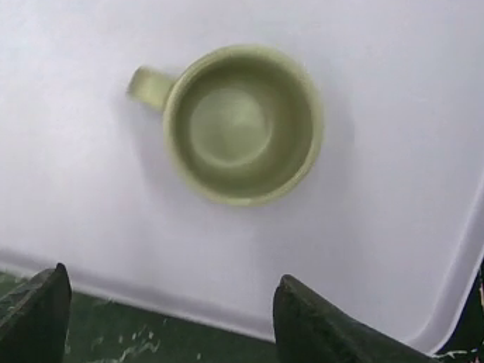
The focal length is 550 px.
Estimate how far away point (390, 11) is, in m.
0.273
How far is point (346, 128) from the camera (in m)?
0.283
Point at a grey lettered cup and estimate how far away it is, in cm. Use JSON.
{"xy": [244, 116], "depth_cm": 27.4}
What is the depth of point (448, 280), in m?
0.298
